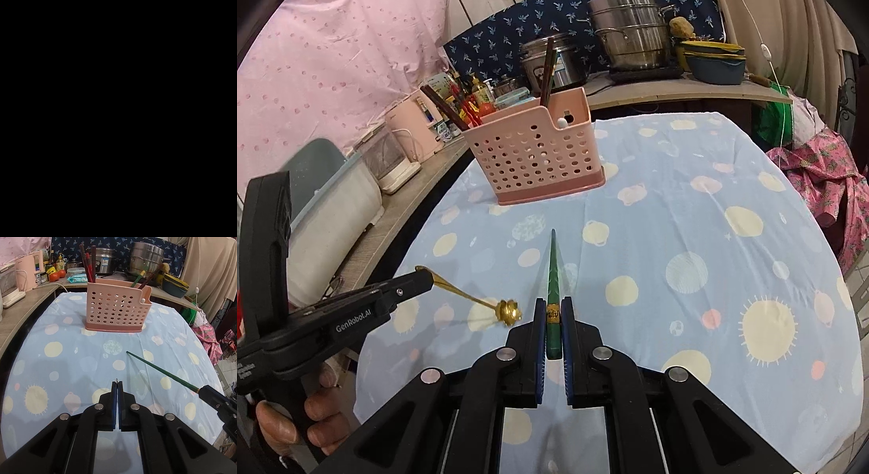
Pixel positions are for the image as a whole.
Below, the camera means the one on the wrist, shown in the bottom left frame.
camera-to-point [145, 312] distance (millimeters)	309
depth of point [75, 326] (millimeters)	319
est. distance point [55, 417] to the pink perforated utensil basket near [118, 309] (millimeters)	292
camera-nearest of the pink perforated utensil basket near [118, 309] and point [126, 430]	point [126, 430]
distant one of point [186, 365], point [93, 402]	point [186, 365]
point [55, 417] camera range (millimeters)	164
point [27, 340] distance from point [93, 402] (millimeters)	273
d(point [145, 312], point [186, 365]) (millimeters)	205
